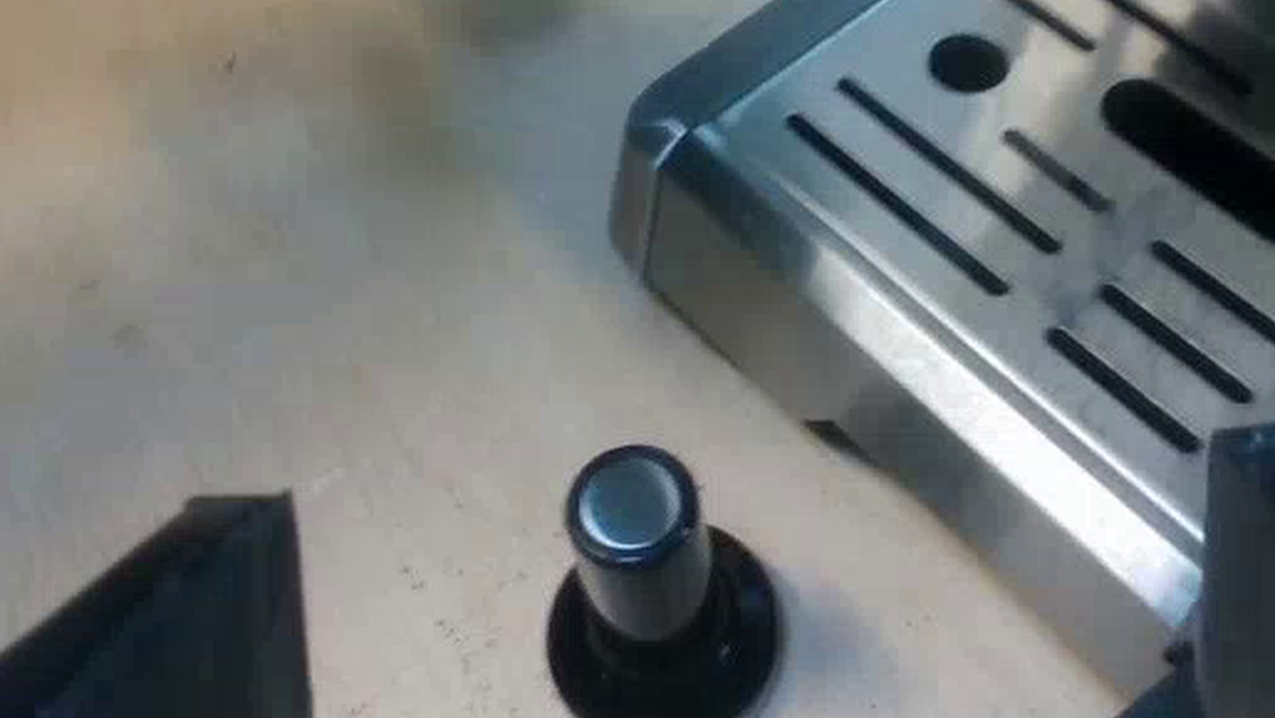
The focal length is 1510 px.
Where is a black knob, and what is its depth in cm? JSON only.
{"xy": [667, 612], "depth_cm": 29.0}
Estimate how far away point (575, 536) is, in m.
0.272
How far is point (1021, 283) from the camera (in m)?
0.313
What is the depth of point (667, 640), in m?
0.302
